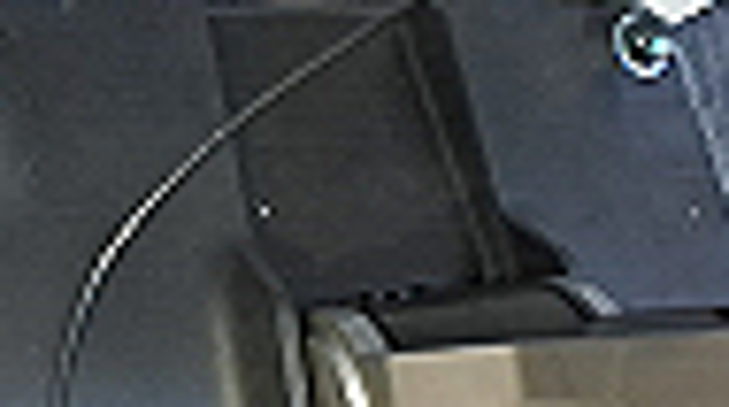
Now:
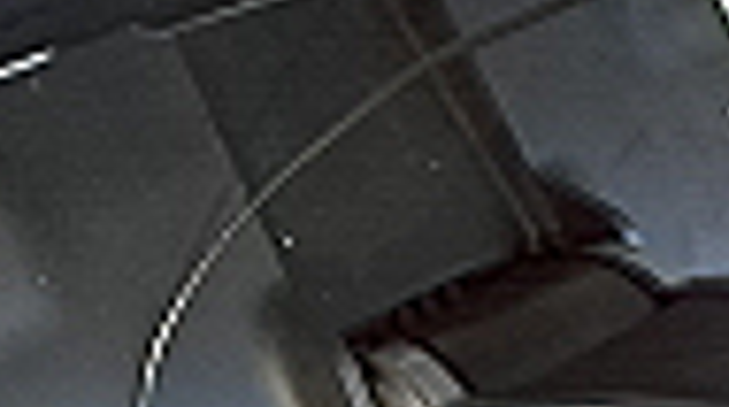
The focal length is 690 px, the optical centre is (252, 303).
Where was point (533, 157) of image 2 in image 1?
[504, 198]
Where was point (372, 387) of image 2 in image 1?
[303, 339]
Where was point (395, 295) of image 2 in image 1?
[350, 286]
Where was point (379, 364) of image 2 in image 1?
[318, 322]
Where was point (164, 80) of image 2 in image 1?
[185, 35]
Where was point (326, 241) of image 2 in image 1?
[300, 222]
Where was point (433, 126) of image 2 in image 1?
[420, 152]
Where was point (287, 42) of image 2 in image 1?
[306, 46]
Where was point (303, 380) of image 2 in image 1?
[242, 326]
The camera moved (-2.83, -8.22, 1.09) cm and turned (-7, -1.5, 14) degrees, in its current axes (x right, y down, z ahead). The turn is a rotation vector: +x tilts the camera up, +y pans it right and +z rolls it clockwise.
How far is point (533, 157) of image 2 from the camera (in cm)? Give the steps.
In image 1: (504, 198)
Lens distortion: small
Without the rotation = (504, 198) rotated by (7, 1.5, -14) degrees = (488, 46)
Parallax in y = 46 - 157 = -111 px
Pixels from centre = 46 - 303 = -257 px
Depth = (focal length · move down - pixels from centre · move ahead) / parallax = (690 · (-8.22) - (-257) · 1.09) / (-111) = (-5671.8 - (-280.13)) / (-111) = -5391.67 / (-111) = 48.6 cm
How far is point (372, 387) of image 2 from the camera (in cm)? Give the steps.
In image 1: (303, 339)
Lens distortion: small
Without the rotation = (303, 339) rotated by (7, 1.5, -14) degrees = (318, 240)
Parallax in y = 240 - 387 = -147 px
Pixels from centre = 240 - 303 = -63 px
Depth = (focal length · move down - pixels from centre · move ahead) / parallax = (690 · (-8.22) - (-63) · 1.09) / (-147) = (-5671.8 - (-68.67)) / (-147) = -5603.13 / (-147) = 38.1 cm
